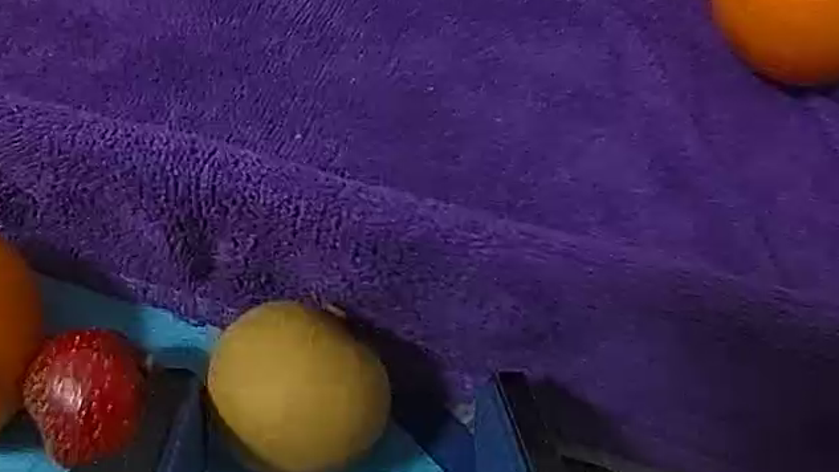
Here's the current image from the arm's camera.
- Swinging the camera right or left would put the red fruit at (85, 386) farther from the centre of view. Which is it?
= right
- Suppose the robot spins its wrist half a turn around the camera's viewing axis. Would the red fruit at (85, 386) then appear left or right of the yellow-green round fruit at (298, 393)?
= right
